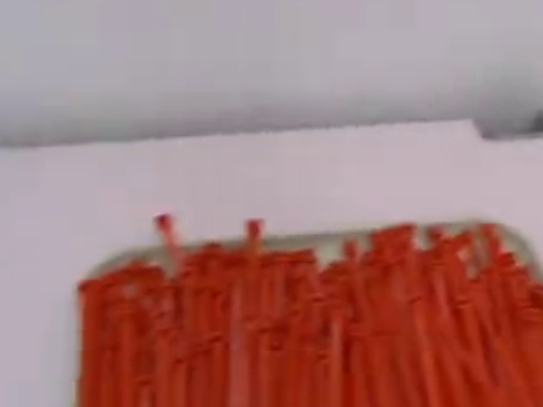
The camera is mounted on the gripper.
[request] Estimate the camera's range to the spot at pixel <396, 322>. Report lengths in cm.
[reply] 37.4cm
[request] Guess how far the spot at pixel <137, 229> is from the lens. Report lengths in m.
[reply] 0.459m
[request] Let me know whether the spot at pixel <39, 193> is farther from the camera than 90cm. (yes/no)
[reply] No
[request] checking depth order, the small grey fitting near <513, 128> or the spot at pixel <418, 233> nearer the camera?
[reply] The spot at pixel <418, 233>
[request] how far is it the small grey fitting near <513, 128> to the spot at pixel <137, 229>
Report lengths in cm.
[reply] 30.7cm
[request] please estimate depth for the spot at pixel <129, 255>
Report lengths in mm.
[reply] 435mm
